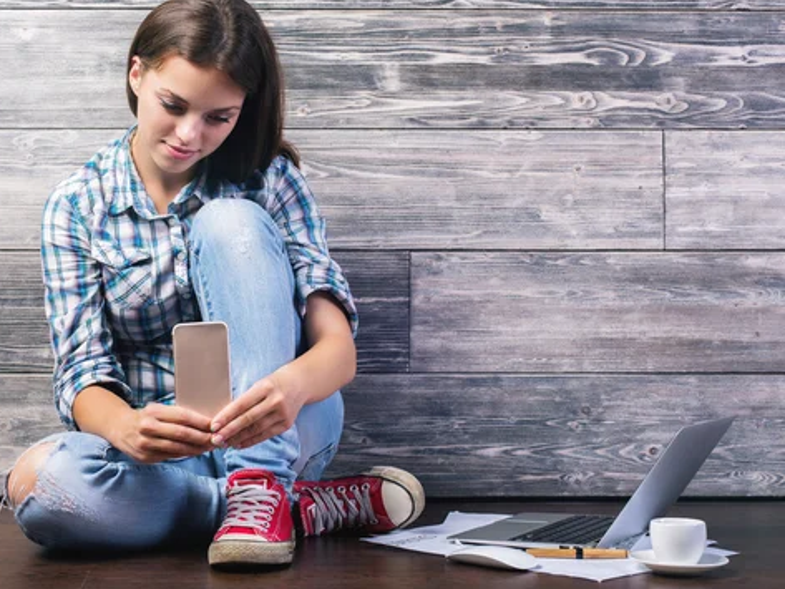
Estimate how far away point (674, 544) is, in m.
1.27
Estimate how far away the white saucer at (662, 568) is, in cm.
128.6
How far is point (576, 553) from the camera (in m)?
1.37
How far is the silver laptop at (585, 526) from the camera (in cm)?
144.6
